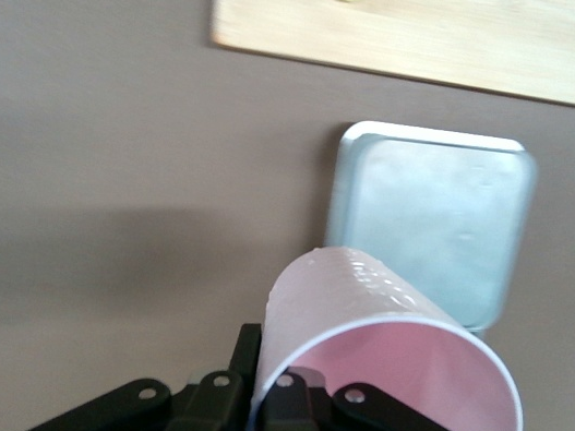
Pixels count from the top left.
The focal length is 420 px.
Is it the case that point (230, 16) lies farther from the camera than point (554, 198)?
Nope.

Tell me the distance from the camera to point (371, 363). Give it in inches. A rough figure will do. Say it as you would aloud.
Seven inches.

What is the direct line distance between point (92, 121) and point (371, 363) in inches? A rough figure will do. Say it as you would aloud.
Nine inches.

Estimate how far from the lens point (92, 121) is. Give it in inches. A rough figure will do. Say it as you would aloud.
Eleven inches.

